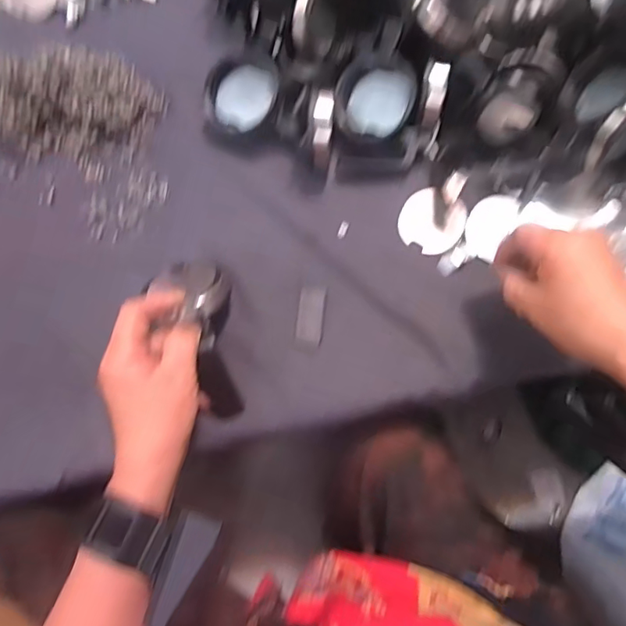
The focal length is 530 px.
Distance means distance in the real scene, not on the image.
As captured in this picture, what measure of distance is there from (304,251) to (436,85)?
0.179 m

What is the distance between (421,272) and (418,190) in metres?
0.082

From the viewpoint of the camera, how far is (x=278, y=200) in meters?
0.488

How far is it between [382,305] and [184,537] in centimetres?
22.8

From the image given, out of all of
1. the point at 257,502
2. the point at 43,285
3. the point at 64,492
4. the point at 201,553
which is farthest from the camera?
the point at 257,502

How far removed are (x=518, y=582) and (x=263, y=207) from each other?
0.388m

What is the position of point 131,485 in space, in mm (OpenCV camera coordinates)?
(-116, 111, 339)

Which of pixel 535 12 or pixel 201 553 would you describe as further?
pixel 535 12

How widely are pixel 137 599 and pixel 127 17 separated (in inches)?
22.99

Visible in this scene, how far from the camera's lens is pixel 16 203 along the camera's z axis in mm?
490

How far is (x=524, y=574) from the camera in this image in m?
0.448

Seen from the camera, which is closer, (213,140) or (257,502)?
(213,140)

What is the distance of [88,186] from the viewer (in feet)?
1.631

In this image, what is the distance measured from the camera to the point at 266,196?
48.8 centimetres

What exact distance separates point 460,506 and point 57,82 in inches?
20.58

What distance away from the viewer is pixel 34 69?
1.570 feet

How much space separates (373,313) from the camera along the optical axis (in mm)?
435

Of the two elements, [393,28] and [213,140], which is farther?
[213,140]

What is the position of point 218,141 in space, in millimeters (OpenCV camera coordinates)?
(-91, -165, 509)

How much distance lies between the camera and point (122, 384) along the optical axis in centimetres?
35.3

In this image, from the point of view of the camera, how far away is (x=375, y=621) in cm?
36.5

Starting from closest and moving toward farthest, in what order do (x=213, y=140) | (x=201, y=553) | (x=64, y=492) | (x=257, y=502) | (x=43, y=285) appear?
(x=201, y=553) → (x=64, y=492) → (x=43, y=285) → (x=213, y=140) → (x=257, y=502)

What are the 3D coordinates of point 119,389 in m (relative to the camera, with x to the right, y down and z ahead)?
(-0.129, 0.051, 0.352)
